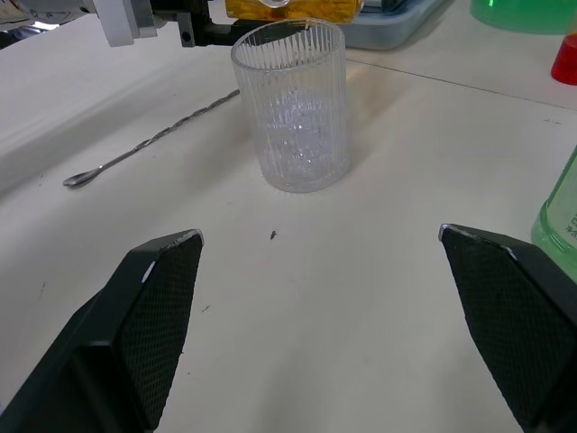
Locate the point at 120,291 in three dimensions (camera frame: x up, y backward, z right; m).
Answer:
(-0.015, -0.065, -0.031)

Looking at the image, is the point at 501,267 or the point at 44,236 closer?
the point at 501,267

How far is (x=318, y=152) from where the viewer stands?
0.235 meters

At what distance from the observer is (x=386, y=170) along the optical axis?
0.849 ft

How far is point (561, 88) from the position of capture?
291 mm

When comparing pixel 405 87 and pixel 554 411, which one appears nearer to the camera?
pixel 554 411

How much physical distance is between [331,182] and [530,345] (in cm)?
19.5

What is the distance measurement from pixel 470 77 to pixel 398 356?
0.275 meters

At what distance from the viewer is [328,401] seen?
0.519 feet

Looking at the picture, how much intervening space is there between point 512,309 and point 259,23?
0.262 metres

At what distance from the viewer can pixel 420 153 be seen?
0.865 ft

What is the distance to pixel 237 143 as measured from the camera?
309 mm

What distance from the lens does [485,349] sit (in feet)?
0.268

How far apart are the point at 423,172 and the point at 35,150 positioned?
14.28 inches

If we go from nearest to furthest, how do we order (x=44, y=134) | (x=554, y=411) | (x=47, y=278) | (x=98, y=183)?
(x=554, y=411)
(x=47, y=278)
(x=98, y=183)
(x=44, y=134)

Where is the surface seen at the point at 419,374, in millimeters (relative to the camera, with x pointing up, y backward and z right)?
(-72, -156, 58)

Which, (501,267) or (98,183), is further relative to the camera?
(98,183)

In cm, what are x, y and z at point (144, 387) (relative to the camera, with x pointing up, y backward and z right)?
(-3.2, -6.5, -2.7)

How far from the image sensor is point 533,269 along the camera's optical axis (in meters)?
0.069

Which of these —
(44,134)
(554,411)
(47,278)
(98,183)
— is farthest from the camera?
(44,134)

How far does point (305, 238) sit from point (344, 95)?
9.6 centimetres

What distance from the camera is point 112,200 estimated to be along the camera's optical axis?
11.01 inches

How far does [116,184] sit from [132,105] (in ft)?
0.438
